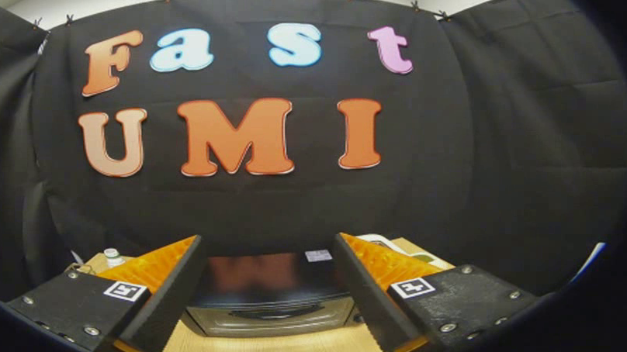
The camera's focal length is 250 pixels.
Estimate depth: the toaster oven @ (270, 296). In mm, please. about 450 mm
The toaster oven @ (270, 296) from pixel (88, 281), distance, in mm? about 450 mm
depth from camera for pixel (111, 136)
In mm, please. about 637 mm
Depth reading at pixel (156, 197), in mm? about 716 mm
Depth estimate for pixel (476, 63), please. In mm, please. about 824 mm
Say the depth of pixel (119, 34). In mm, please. about 556 mm
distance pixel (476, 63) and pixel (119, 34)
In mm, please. about 1423 mm
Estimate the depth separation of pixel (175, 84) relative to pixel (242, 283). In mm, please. about 163 mm
